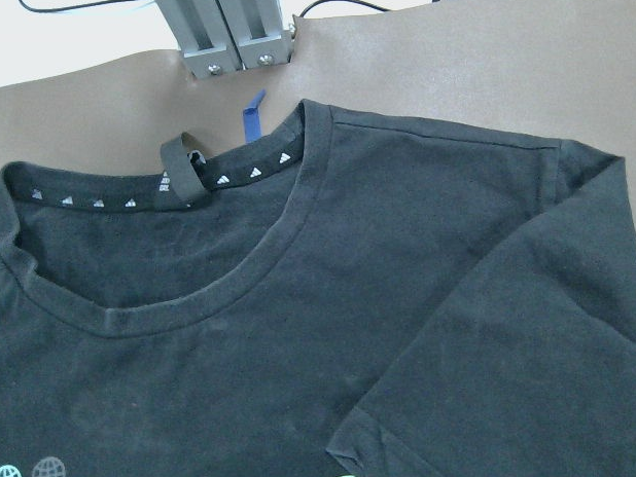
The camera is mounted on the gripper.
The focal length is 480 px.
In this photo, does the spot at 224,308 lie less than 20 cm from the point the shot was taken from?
Nope
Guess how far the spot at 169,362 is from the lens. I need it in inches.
Around 9.8 in
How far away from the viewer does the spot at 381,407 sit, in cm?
Around 23.2 cm
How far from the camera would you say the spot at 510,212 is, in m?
Around 0.256 m
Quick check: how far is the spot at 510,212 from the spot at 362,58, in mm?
Around 133 mm
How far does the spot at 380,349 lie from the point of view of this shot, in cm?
Around 24.1 cm
